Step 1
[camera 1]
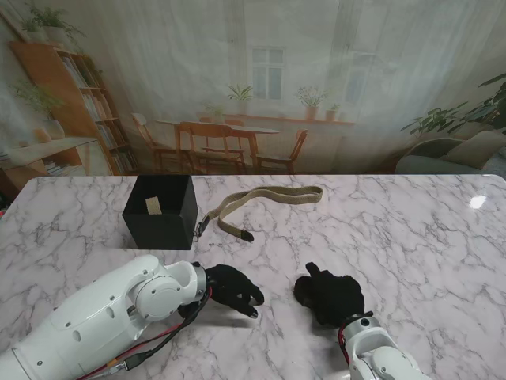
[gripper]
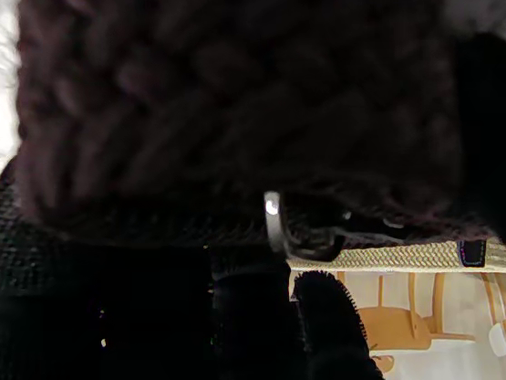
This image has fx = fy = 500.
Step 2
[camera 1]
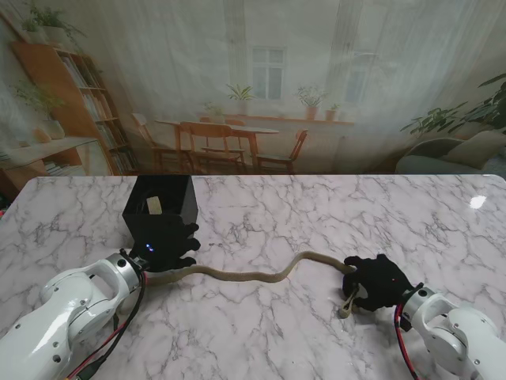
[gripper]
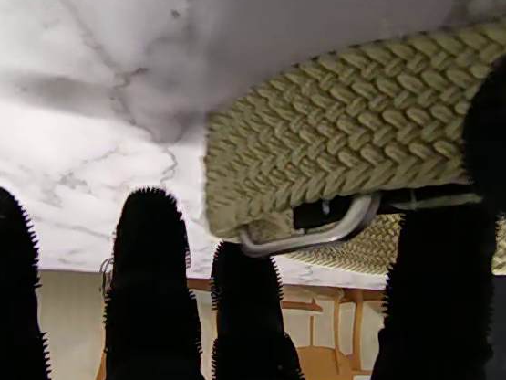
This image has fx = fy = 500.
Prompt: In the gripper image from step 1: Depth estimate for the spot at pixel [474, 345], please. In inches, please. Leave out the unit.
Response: 29.5

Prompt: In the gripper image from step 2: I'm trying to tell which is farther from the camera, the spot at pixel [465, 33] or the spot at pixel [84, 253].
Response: spot at pixel [84, 253]

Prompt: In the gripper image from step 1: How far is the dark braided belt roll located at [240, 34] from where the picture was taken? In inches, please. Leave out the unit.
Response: 2.1

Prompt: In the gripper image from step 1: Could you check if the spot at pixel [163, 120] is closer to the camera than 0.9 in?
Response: no

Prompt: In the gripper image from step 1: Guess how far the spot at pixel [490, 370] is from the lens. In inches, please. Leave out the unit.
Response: 29.7

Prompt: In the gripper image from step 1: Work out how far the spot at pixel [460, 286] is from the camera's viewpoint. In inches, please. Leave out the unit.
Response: 29.9

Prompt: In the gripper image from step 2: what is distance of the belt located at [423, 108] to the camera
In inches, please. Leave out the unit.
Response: 3.7

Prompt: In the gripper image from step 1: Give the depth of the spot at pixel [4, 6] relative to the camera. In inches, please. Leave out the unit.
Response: 3.4

